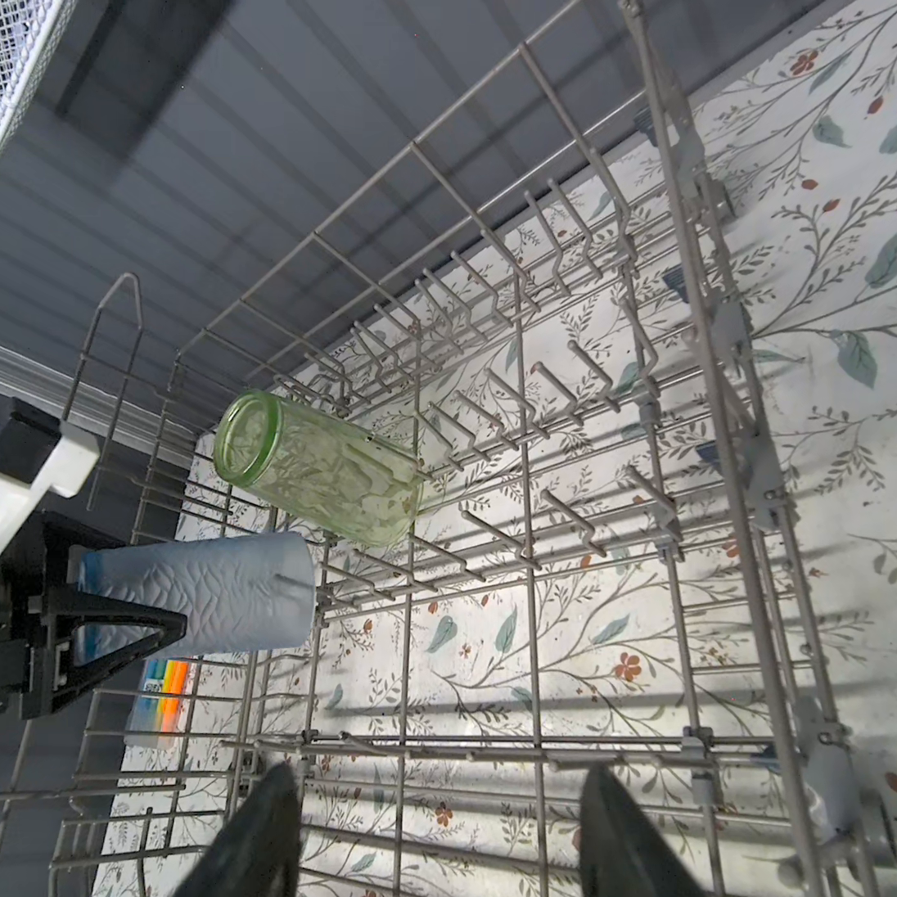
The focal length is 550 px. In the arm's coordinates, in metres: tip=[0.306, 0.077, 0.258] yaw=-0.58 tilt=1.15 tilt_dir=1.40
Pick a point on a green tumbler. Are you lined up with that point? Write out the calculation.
Green tumbler: pixel (318, 467)
Where the gripper would land if lowered vertically: (778, 807)
Gap right in the picture ≈ -0.188 m
Gap up in the picture ≈ 0.183 m
Picture right, in the arm's axes = (cos(yaw), sin(yaw)) = (cos(-0.58), sin(-0.58)) = (0.836, -0.548)
Picture up, in the arm's axes = (-sin(yaw), cos(yaw)) = (0.548, 0.836)
Move = gap right × picture right + gap up × picture up = -0.188 × (0.836, -0.548) + 0.183 × (0.548, 0.836) = (-0.057, 0.256) m
New position = tip + move = (0.306, 0.077) + (-0.057, 0.256) = (0.249, 0.333) m
Distance to move = √((-0.057)² + 0.256²) = 0.262 m
Lined up (within 0.02 m)? 0.262 ≥ 0.02, so no
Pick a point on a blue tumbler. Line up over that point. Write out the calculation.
Blue tumbler: pixel (208, 592)
Where the gripper would land if lowered vertically: (778, 807)
Gap right in the picture ≈ -0.270 m
Gap up in the picture ≈ 0.118 m
Picture right, in the arm's axes = (cos(yaw), sin(yaw)) = (cos(-0.58), sin(-0.58)) = (0.836, -0.548)
Picture up, in the arm's axes = (-sin(yaw), cos(yaw)) = (0.548, 0.836)
Move = gap right × picture right + gap up × picture up = -0.270 × (0.836, -0.548) + 0.118 × (0.548, 0.836) = (-0.161, 0.247) m
New position = tip + move = (0.306, 0.077) + (-0.161, 0.247) = (0.145, 0.324) m
Distance to move = √((-0.161)² + 0.247²) = 0.295 m
Lined up before moving (within 0.02 m)? 0.295 ≥ 0.02, so no
